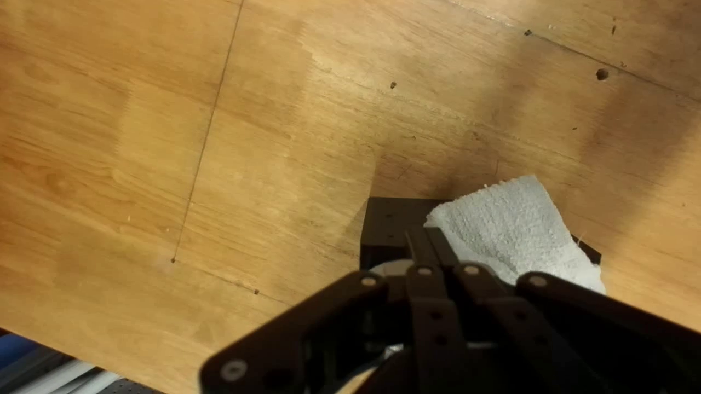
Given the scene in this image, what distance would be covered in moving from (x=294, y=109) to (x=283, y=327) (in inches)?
10.87

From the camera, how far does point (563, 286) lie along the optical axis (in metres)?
0.12

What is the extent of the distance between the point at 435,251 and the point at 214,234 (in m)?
0.29

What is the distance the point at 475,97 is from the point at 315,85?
0.441ft

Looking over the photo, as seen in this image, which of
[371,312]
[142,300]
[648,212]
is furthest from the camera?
[142,300]

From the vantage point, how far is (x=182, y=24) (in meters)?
0.34

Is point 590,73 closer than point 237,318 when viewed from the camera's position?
Yes

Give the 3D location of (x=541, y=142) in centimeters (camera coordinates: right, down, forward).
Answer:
(15.9, -4.8, 33.8)

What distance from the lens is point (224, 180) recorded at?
14.50 inches

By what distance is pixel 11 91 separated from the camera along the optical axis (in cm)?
36.7

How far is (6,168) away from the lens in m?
0.38

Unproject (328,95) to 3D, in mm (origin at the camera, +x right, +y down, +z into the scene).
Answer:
(-21, -89, 345)

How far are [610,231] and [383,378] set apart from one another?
0.34m

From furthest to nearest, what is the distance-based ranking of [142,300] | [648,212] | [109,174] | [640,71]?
[142,300]
[109,174]
[648,212]
[640,71]

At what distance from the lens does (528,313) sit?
98 millimetres

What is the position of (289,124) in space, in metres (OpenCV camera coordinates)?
(-0.055, -0.066, 0.353)

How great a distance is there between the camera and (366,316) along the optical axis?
4.58 inches

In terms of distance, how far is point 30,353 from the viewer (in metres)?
0.96

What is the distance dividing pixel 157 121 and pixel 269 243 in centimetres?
14.9

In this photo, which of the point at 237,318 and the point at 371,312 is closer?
the point at 371,312

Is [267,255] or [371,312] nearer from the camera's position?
[371,312]

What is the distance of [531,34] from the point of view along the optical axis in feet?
1.05

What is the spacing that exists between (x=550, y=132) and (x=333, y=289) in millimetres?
291
